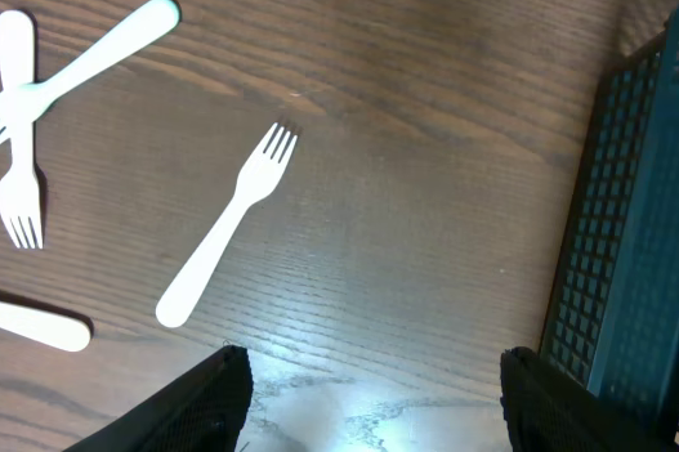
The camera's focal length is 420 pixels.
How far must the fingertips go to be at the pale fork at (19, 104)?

314 mm

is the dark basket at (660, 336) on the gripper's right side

yes

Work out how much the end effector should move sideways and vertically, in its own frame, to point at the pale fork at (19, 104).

left: 233 mm, up: 20 mm

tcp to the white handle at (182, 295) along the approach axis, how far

170 mm

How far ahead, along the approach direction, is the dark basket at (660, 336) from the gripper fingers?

168 mm

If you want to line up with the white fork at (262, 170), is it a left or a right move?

left

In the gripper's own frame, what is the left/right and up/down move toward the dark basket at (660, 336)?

right: 216 mm, down: 141 mm

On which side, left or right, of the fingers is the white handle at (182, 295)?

left

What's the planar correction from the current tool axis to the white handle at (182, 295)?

left: 132 mm, down: 104 mm

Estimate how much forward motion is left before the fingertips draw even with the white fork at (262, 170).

206 mm

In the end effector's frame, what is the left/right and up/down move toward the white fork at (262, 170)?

left: 75 mm, down: 25 mm

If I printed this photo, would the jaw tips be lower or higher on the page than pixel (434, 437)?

higher

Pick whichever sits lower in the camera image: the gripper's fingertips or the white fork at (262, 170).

the gripper's fingertips

